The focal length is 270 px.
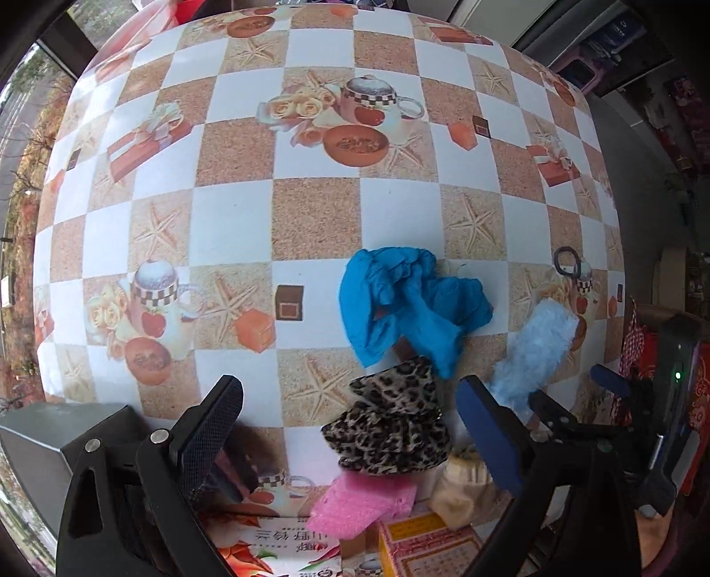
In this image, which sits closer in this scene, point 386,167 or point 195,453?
point 195,453

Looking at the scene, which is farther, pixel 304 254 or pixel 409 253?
pixel 304 254

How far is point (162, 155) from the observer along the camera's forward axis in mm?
167

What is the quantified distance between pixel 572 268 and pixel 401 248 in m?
0.217

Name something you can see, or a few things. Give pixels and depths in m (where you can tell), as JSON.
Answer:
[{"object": "printed cardboard box", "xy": [422, 546]}, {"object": "pink sponge", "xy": [360, 502], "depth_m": 0.148}, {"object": "crumpled blue cloth", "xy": [408, 302], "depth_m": 0.161}, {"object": "checkered table", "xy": [311, 222], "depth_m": 0.187}, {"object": "grey box", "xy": [53, 444]}, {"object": "leopard-print scrunchie", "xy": [391, 422], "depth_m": 0.163}]

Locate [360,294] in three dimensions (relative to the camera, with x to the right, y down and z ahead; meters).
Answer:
(0.007, -0.005, 0.154)

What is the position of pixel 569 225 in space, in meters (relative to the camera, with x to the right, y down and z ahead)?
(0.244, -0.085, 0.218)

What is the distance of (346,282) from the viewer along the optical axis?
160 millimetres

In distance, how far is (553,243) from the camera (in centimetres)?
21.5

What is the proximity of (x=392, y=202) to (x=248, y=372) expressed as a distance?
0.541ft

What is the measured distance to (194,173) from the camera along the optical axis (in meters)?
0.173

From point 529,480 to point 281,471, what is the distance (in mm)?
200

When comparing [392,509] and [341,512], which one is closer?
[341,512]

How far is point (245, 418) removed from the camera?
18.6cm

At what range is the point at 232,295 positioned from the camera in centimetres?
18.2

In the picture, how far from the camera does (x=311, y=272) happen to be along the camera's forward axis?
0.189 metres

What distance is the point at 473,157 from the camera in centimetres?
20.0

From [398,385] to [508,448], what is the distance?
0.097 meters
